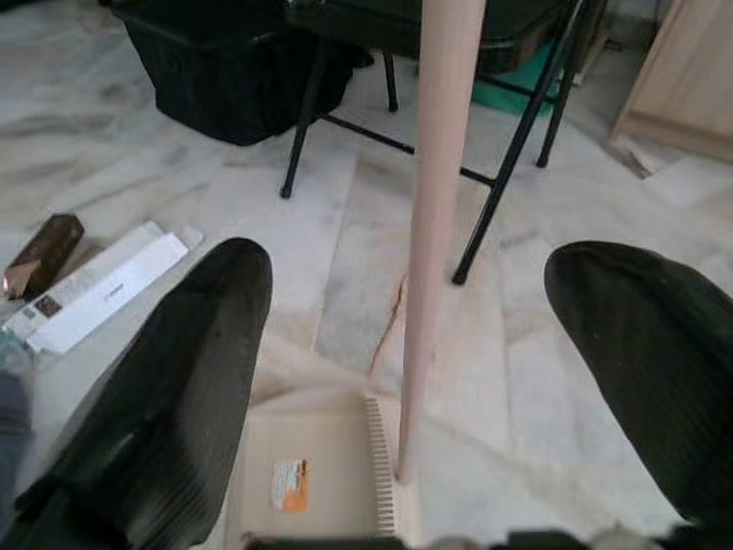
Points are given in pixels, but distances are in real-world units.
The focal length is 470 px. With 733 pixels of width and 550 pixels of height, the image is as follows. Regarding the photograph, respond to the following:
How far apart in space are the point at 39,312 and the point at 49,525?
2.841 feet

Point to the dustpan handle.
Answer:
[441,171]

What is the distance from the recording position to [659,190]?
1012 millimetres

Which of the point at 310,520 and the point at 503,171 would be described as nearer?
the point at 310,520

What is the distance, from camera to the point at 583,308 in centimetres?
8.9

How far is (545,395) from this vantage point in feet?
2.35

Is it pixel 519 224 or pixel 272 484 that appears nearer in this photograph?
pixel 272 484

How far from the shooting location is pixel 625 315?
0.247 ft

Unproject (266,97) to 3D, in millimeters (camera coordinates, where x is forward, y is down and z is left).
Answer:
(1037, -380, 222)

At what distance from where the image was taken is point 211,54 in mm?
903

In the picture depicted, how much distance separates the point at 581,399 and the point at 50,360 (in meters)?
0.84

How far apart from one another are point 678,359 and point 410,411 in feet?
1.02

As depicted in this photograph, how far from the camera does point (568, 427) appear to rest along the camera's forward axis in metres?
0.68

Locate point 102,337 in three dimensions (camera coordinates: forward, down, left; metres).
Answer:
(0.776, 0.118, 0.441)

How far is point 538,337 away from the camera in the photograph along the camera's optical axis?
2.566 feet

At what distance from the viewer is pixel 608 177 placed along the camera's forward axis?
3.419ft

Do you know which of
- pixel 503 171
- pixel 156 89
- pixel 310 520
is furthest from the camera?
pixel 156 89

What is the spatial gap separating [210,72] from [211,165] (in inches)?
7.83
